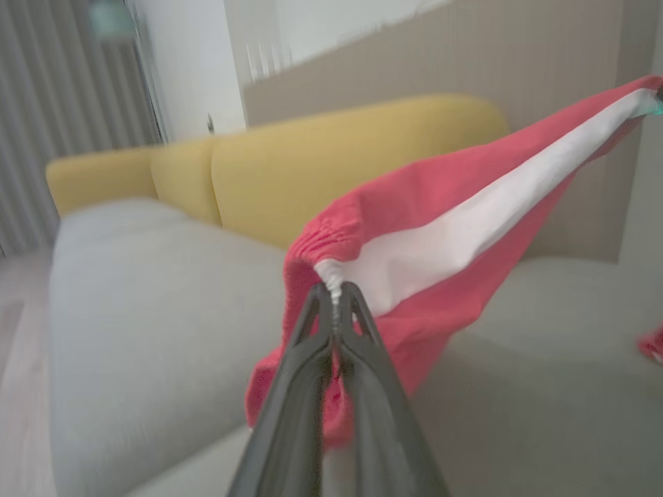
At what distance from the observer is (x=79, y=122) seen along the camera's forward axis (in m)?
2.920

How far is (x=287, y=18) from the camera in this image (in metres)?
1.663

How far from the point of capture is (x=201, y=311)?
0.577 meters

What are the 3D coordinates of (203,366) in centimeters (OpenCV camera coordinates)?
(-17.6, 16.4, 45.7)

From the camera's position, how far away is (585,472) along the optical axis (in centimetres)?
22.6

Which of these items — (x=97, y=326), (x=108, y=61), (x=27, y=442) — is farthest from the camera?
(x=108, y=61)

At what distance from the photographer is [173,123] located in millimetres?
2812

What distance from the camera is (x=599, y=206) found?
0.649 m

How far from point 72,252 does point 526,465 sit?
1.374 metres

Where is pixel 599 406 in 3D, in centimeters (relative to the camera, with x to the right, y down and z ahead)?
(23.4, 13.8, 27.8)

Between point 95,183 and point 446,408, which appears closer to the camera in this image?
point 446,408

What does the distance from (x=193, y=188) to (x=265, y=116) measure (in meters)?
0.493

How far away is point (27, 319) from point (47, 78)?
91.08 inches

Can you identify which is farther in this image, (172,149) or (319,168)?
(172,149)

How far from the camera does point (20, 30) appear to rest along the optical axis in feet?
8.470

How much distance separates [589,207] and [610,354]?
0.433m

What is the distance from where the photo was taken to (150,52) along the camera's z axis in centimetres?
277.2

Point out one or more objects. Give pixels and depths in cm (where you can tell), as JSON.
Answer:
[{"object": "white band", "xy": [477, 228]}, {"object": "sofa", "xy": [167, 297], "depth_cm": 64.5}, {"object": "garment", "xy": [416, 186]}]
